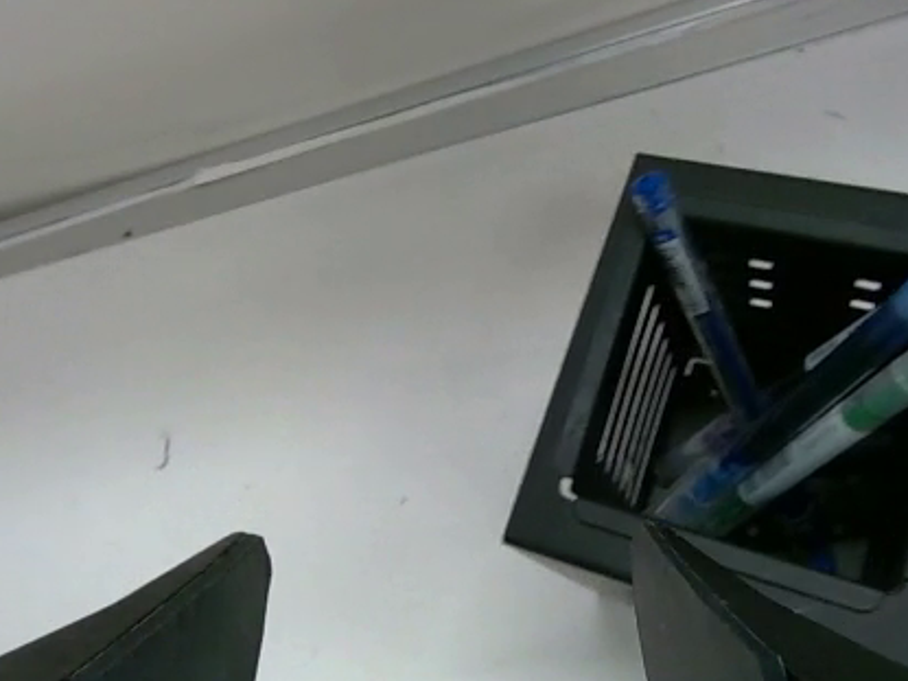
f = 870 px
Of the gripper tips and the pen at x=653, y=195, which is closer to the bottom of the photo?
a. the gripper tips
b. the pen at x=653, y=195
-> a
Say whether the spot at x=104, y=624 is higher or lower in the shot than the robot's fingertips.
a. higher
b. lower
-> b
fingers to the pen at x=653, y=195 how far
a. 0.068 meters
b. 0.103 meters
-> b
